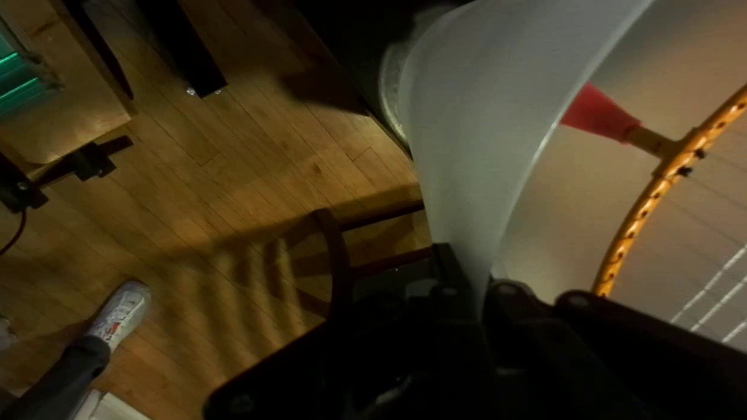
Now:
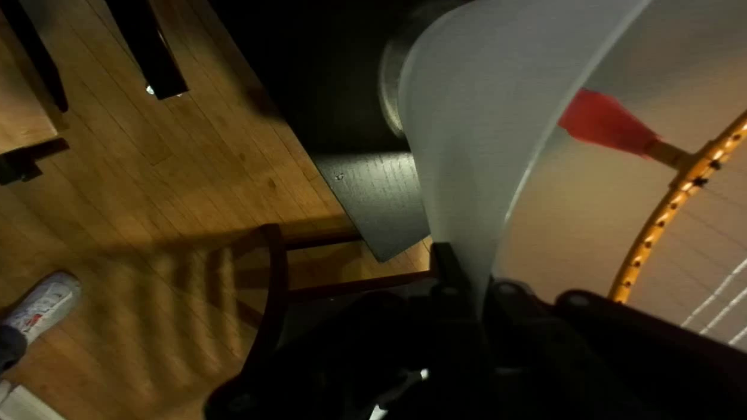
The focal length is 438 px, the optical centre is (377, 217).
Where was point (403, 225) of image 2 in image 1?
hidden
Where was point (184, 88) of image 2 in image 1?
[223, 83]
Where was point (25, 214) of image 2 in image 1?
[91, 229]
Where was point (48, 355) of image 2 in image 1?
[129, 362]
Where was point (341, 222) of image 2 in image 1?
[388, 198]
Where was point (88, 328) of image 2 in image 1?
[162, 332]
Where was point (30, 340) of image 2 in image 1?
[113, 348]
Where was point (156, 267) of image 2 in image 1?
[217, 266]
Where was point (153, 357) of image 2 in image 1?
[225, 353]
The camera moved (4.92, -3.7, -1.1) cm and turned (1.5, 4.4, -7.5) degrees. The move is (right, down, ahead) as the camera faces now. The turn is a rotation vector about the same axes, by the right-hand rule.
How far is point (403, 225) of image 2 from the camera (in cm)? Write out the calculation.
Match in image 1: hidden, so can't triangulate
Depth ≈ 51.2 cm
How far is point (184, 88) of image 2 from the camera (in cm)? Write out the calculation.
Match in image 1: (223, 83)
Lens distortion: small
With the camera's turn undone = (223, 83) rotated by (-1.5, -4.4, 7.5) degrees = (204, 70)
Disparity in x = 204 - 184 = 20 px
Pixels from centre = 204 - 377 = -173 px
Depth = (focal length · move right - pixels from centre · move ahead) / disparity = (438 · 4.92 - (-173) · (-1.1)) / 20 = (2154.96 - 190.3) / 20 = 1964.66 / 20 = 98.2 cm
